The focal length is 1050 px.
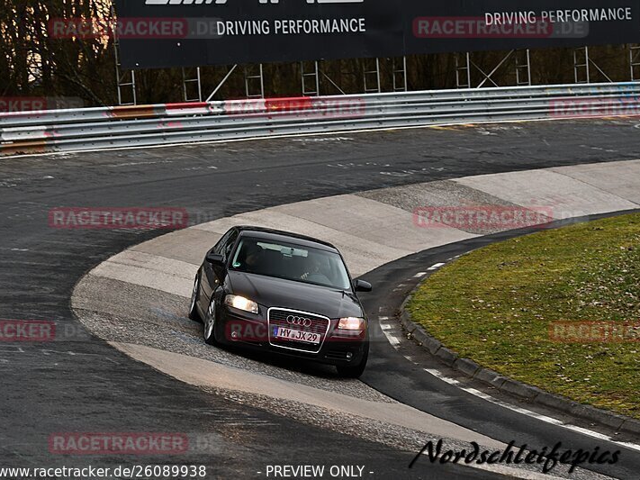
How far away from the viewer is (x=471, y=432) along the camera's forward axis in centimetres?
1005

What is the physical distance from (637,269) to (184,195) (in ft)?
33.7

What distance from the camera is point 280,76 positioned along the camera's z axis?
41681 mm

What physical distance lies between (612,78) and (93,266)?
36946 mm

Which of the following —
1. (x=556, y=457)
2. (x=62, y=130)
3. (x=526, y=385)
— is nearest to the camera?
(x=556, y=457)

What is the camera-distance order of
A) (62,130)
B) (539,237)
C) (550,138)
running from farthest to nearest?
1. (550,138)
2. (62,130)
3. (539,237)

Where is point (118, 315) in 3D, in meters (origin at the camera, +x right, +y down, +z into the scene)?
(-2.59, 0.97, 13.50)

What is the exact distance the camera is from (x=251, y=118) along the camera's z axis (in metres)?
30.6

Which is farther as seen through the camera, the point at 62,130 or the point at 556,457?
the point at 62,130

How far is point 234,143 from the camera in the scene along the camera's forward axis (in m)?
30.0

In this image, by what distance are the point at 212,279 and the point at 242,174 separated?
1305cm

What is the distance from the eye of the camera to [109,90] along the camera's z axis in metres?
39.0

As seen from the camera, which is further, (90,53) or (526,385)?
(90,53)

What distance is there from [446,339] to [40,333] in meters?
5.28

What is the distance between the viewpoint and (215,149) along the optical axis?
28.9 meters

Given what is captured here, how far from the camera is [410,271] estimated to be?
64.4 feet

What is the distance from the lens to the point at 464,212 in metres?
25.0

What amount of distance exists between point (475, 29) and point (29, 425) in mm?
30355

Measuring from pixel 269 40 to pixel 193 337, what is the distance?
69.2 ft

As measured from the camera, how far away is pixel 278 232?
47.2ft

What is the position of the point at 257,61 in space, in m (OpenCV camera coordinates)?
(-1.93, -5.54, 32.68)

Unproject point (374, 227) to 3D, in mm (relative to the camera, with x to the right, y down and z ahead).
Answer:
(1195, -274, 22881)

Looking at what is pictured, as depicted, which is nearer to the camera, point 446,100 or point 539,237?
point 539,237
